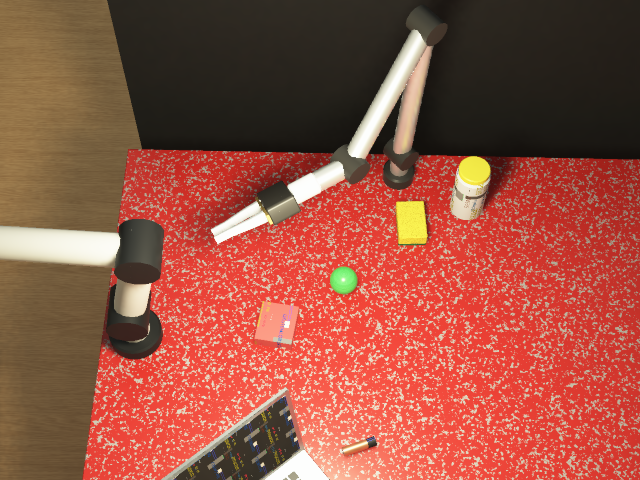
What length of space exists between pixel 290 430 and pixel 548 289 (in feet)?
2.083

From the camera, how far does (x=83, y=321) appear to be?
2991 mm

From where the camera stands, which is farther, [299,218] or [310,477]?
[299,218]

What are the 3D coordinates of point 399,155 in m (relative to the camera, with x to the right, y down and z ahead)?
(0.166, -0.176, 2.213)

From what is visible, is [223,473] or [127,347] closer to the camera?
[223,473]

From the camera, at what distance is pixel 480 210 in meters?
2.247

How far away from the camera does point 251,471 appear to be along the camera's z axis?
6.264 ft

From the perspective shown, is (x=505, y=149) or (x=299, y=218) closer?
(x=299, y=218)

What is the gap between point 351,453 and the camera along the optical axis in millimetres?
1987

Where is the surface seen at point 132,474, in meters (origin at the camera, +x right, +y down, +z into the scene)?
(-0.349, 0.437, 1.976)

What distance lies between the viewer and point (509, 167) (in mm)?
2336

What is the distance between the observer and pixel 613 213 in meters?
2.277

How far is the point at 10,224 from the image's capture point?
3.153 metres

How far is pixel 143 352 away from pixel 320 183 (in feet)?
1.599

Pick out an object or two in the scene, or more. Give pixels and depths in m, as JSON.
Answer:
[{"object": "sponge", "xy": [411, 223], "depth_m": 2.222}, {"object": "box", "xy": [276, 325], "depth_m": 2.104}]

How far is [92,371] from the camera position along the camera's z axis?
9.556 ft

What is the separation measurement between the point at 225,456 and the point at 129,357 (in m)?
0.365

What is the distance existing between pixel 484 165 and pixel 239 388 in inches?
26.25
